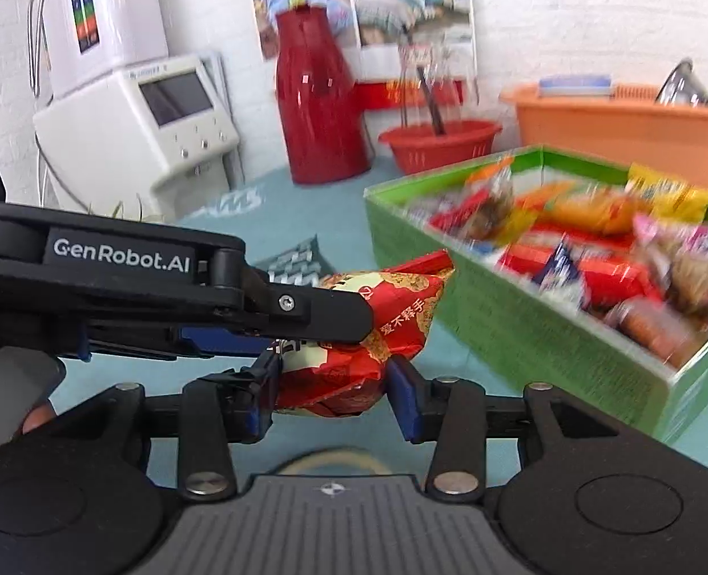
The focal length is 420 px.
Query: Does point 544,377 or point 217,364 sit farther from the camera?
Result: point 217,364
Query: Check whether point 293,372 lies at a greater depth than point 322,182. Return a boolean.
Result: False
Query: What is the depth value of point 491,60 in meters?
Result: 0.584
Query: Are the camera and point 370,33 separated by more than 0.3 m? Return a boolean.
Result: True
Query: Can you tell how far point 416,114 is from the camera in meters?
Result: 0.620
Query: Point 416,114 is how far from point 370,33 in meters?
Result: 0.164
